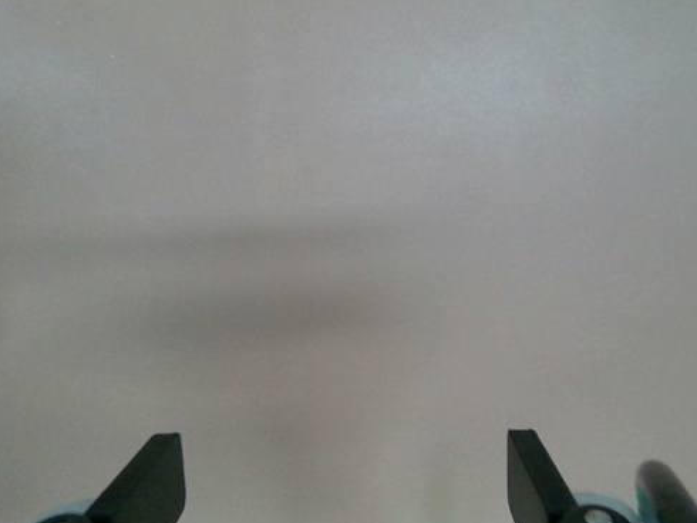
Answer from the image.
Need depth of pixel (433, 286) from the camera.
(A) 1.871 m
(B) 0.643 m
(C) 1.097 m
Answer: (B) 0.643 m
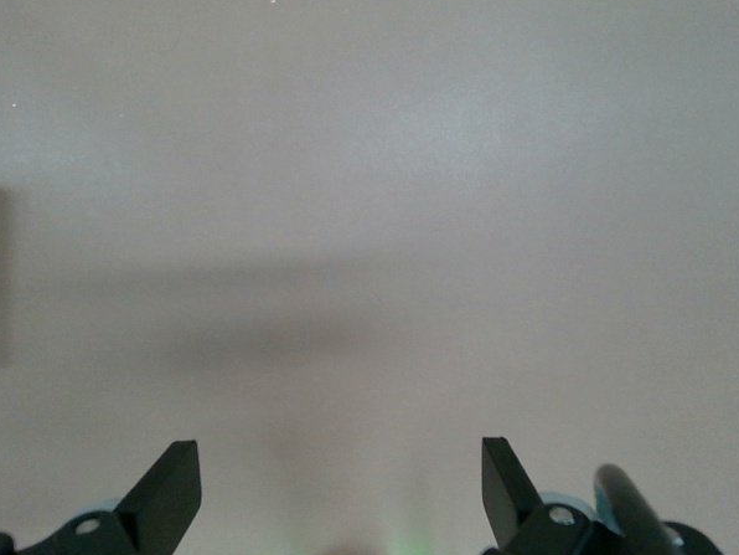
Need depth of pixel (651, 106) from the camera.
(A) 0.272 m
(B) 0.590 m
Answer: (B) 0.590 m
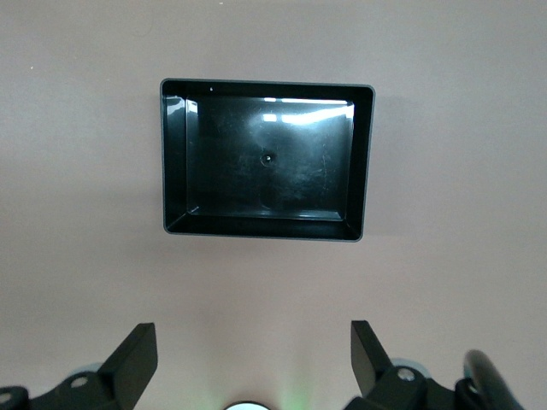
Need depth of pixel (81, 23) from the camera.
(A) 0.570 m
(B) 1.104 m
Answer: (A) 0.570 m
